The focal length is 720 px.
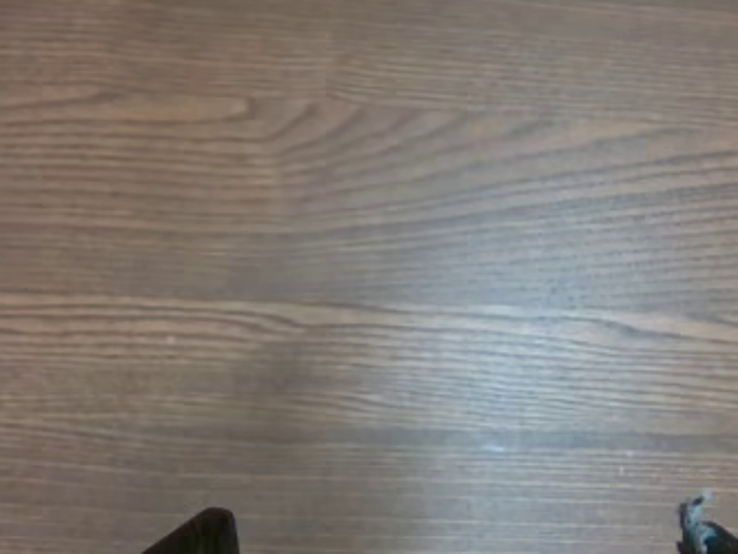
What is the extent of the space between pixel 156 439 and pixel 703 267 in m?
0.339

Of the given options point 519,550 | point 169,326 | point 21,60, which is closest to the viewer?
point 519,550

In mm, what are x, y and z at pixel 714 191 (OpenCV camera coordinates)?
(219, -54, 432)

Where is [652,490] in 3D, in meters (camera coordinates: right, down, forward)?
(0.167, 0.127, 0.403)

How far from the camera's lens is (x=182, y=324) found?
1.411 ft

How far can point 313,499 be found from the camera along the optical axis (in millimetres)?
411

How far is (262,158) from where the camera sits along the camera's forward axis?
1.462ft

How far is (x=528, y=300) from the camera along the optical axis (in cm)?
42.5

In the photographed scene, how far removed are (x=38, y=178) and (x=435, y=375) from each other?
0.845ft

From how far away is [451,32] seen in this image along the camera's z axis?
45.6 centimetres

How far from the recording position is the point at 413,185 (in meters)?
0.439

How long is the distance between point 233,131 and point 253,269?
0.085m

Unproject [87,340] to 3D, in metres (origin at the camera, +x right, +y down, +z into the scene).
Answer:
(-0.157, 0.036, 0.431)

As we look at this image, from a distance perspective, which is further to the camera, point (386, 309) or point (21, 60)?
point (21, 60)

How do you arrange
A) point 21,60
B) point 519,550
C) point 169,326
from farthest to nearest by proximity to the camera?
1. point 21,60
2. point 169,326
3. point 519,550

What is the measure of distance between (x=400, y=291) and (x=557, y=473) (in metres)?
0.141

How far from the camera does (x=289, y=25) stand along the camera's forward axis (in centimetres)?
46.0

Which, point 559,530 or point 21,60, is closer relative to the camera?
point 559,530

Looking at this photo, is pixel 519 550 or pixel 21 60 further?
pixel 21 60

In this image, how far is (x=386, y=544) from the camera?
0.405 metres

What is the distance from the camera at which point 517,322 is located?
0.423 metres

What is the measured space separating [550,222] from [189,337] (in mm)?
223

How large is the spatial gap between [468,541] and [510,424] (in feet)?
0.232
